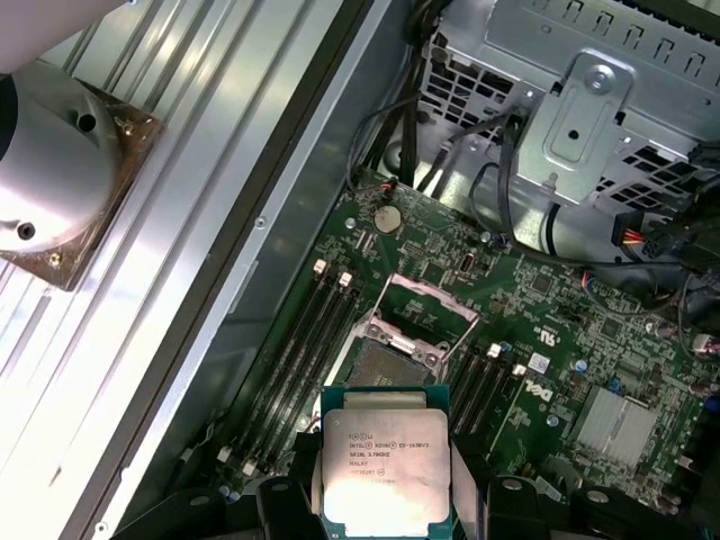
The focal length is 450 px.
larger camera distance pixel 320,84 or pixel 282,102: pixel 282,102
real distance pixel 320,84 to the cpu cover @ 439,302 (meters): 0.187
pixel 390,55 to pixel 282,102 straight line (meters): 0.105
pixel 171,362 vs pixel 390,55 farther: pixel 390,55
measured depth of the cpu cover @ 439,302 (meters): 0.328
